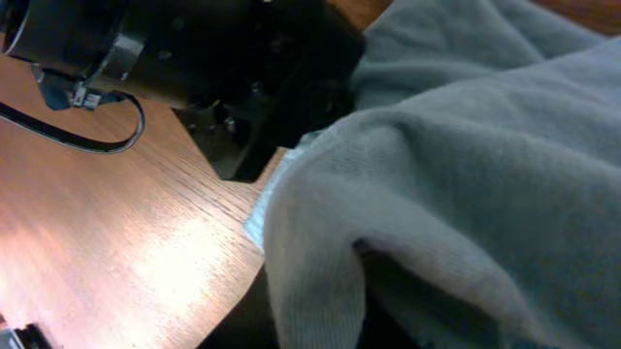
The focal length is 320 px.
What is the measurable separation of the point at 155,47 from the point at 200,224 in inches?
8.45

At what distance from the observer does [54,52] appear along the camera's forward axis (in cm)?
7.6

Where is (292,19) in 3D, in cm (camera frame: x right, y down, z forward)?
(-0.5, -4.8, 9.9)

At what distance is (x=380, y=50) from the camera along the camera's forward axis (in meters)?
0.187

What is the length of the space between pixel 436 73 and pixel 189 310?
0.280m

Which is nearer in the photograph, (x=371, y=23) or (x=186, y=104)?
(x=186, y=104)

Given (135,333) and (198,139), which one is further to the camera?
(135,333)

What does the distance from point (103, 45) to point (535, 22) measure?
7.27 inches

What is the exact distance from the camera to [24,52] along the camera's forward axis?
7.5 centimetres

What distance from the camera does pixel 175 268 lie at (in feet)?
0.966

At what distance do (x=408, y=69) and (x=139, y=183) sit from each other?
0.910ft

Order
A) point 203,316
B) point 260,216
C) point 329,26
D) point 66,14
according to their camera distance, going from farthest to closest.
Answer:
1. point 203,316
2. point 260,216
3. point 329,26
4. point 66,14

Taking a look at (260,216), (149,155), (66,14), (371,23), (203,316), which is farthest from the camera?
(149,155)

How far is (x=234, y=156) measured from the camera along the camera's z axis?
112 mm

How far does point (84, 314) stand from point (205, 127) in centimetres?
39.6

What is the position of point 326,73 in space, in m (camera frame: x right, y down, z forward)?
(0.006, -0.032, 0.099)

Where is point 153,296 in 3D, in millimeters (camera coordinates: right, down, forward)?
(-154, 123, 312)

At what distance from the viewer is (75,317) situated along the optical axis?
390 mm

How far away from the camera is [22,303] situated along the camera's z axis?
0.460 meters

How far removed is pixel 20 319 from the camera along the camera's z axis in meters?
0.464

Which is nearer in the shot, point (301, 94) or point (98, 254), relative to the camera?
point (301, 94)

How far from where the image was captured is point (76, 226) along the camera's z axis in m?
0.382
